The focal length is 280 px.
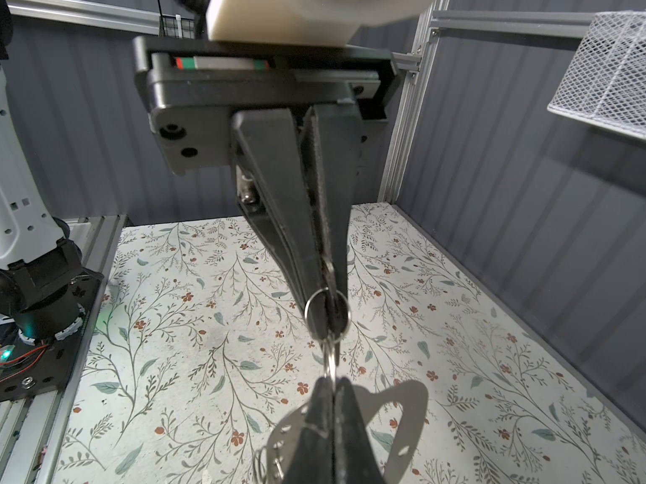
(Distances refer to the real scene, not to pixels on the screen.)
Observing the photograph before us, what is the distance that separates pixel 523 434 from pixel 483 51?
0.66 metres

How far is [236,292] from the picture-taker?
53.3cm

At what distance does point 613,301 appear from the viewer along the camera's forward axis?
43.5 centimetres

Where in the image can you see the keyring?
(348, 307)

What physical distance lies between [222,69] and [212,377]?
1.330 ft

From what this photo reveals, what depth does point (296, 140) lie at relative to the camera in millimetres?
98

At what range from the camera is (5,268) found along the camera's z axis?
0.34 metres

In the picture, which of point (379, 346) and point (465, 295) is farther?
point (465, 295)

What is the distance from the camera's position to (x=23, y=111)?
0.54 m

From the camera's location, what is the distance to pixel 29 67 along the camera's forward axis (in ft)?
1.68

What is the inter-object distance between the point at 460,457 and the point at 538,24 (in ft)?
2.10

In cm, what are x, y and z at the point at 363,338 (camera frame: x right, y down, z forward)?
(6.9, 15.2, 48.3)

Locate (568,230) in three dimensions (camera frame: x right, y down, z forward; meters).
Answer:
(0.432, -0.019, 0.478)

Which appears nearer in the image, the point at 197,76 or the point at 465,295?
the point at 197,76

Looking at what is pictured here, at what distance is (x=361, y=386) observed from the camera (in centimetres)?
41.7

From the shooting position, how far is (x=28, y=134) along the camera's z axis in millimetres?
562

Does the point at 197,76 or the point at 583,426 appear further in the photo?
the point at 583,426

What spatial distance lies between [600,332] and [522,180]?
0.28 metres
